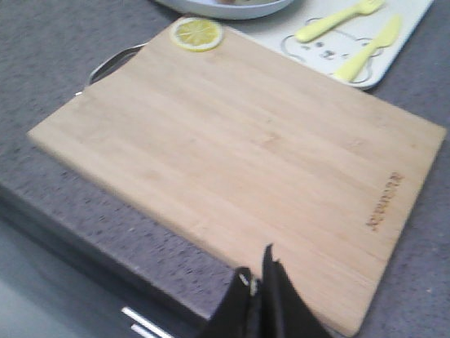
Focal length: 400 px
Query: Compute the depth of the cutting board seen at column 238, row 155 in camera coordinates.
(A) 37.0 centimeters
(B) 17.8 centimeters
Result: (A) 37.0 centimeters
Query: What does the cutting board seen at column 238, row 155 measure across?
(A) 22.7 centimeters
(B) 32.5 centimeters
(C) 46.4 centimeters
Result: (B) 32.5 centimeters
